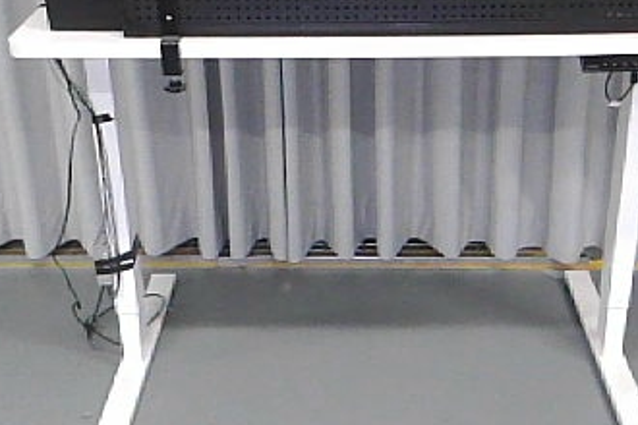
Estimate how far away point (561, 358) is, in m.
2.13
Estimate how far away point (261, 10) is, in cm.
149.1
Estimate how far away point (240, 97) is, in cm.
233.6
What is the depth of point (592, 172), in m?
2.40
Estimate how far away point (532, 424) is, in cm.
196.8
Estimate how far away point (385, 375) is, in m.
2.09
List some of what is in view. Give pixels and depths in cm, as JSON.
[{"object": "black cable bundle", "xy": [89, 242], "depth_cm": 248.0}]
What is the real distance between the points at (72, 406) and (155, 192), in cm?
60.6
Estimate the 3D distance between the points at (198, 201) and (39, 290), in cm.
44.6
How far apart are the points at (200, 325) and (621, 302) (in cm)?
95.8
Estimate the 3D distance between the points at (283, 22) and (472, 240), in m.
1.15
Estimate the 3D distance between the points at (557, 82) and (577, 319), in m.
0.57
